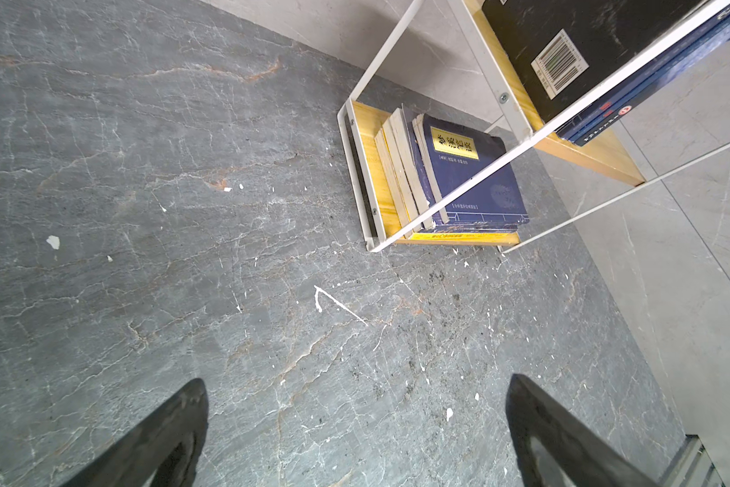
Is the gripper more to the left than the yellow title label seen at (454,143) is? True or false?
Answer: True
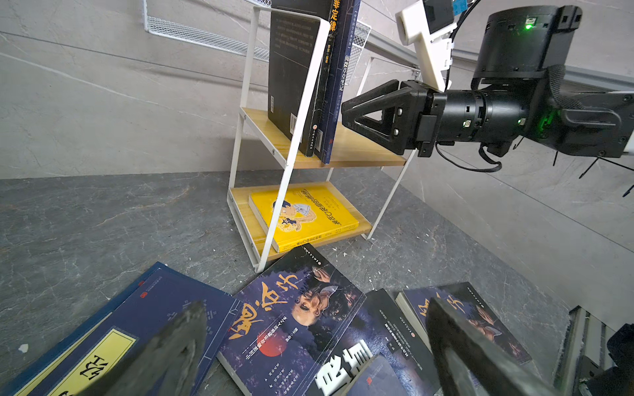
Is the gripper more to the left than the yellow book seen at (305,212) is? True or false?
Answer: False
